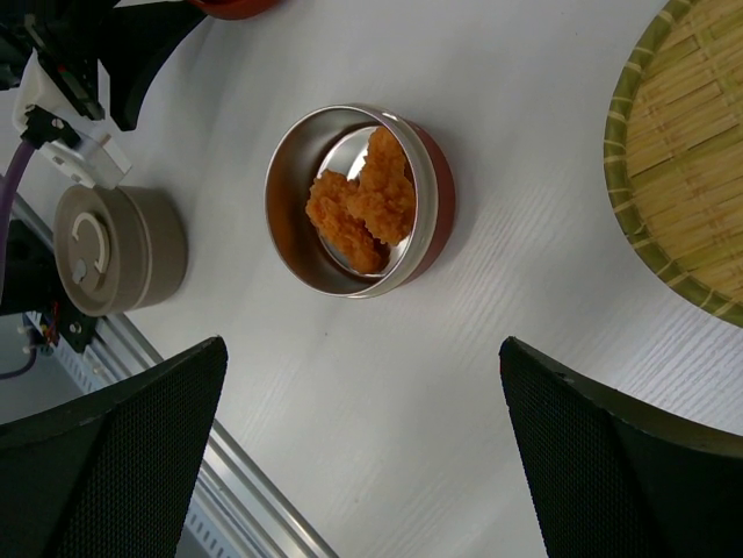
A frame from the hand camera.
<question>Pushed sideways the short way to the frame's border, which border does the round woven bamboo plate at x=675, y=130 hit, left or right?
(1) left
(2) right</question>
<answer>2</answer>
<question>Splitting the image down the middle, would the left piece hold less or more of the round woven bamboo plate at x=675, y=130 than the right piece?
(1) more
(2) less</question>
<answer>2</answer>
